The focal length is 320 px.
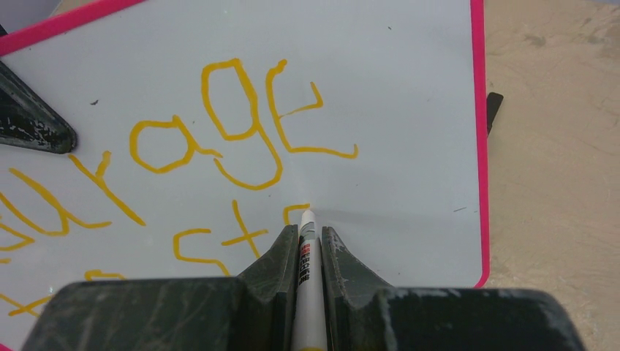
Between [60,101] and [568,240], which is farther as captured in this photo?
[568,240]

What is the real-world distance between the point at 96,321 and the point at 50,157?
0.540ft

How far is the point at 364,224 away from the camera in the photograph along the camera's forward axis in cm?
20.6

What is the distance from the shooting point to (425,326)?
0.105ft

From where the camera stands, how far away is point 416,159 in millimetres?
187

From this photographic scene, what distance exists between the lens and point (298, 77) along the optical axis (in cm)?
15.3

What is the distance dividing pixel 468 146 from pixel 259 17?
5.30 inches

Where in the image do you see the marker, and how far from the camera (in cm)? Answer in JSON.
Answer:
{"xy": [307, 270], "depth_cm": 10.4}

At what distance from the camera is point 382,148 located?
0.180m

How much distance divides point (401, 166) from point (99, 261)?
0.622 feet

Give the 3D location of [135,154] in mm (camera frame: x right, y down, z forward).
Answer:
(-92, -13, 160)

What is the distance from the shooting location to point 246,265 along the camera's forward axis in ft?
0.683

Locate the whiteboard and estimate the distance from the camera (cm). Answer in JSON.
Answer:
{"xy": [409, 110], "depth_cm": 17.0}

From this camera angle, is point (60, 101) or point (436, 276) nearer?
point (60, 101)

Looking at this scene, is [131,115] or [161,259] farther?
[161,259]

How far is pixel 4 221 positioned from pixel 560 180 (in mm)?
429

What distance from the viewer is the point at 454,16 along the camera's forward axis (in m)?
0.149

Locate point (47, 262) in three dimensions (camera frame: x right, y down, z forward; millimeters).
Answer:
(-157, 48, 183)

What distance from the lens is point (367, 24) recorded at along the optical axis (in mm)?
146
